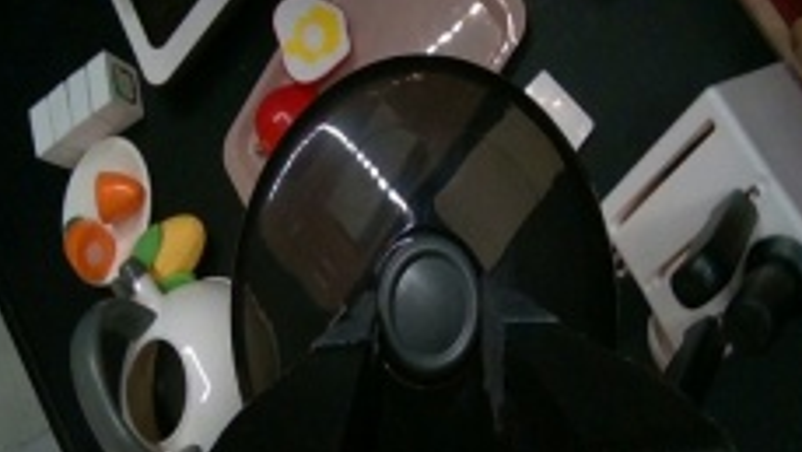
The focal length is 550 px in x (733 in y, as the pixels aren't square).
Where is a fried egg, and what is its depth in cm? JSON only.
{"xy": [313, 36], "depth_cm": 40.5}
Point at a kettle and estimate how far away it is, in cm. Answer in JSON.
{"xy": [169, 366], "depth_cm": 38.0}
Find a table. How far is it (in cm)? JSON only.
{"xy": [677, 15], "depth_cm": 34.2}
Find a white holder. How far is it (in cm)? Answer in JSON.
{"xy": [691, 201], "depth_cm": 23.5}
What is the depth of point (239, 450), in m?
0.080
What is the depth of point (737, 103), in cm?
23.7
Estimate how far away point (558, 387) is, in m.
0.091
